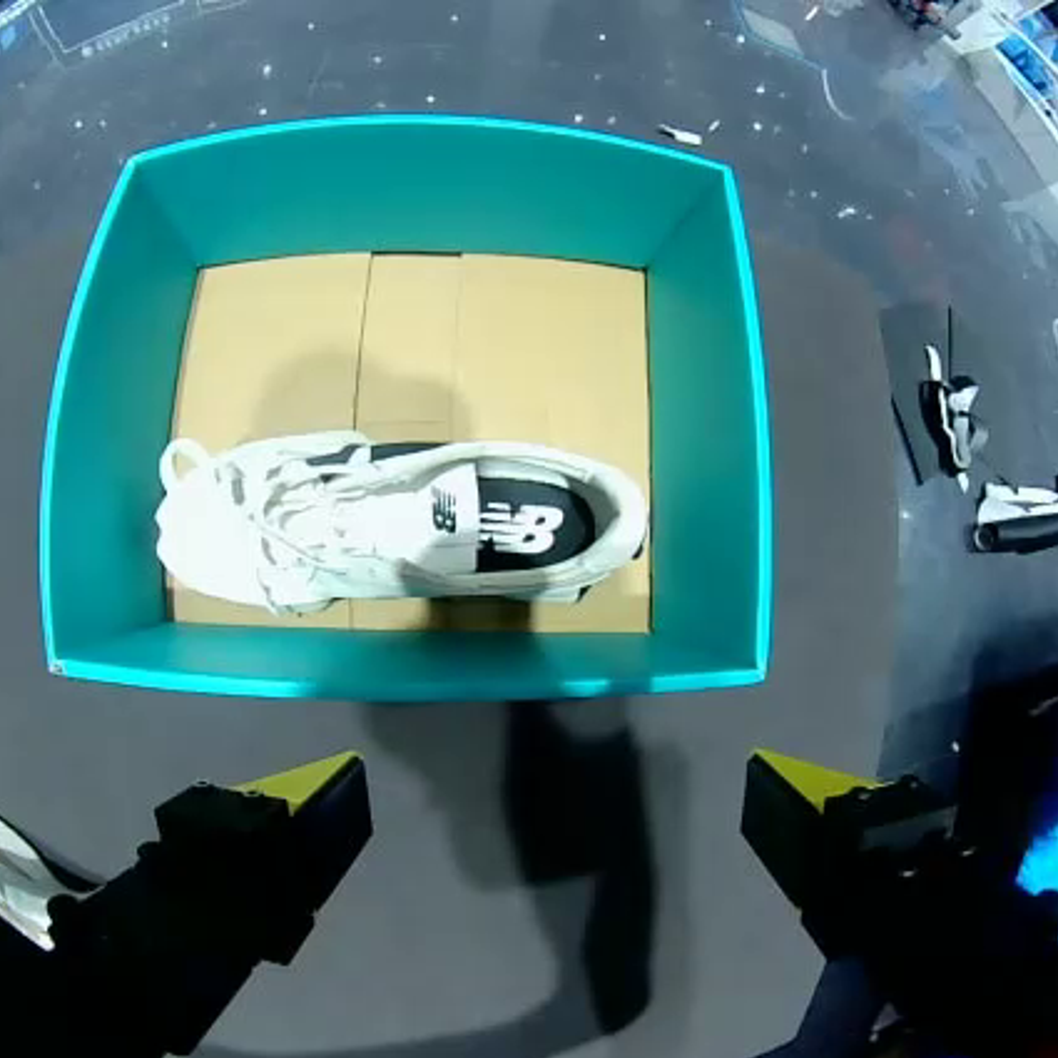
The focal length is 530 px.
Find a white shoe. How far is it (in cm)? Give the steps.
Pixel: (402, 519)
Edges: (399, 451), (405, 597)
Size in pixels = sqrt((405 - 399)^2 + (597 - 451)^2) = 146 px
Physical size: about 7.1 cm
Distance = focal length * physical size / size in pixels = 530 * 7.1 / 146 = 25.8 cm
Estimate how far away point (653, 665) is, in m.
0.259
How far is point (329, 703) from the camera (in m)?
0.336
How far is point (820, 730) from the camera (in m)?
0.425
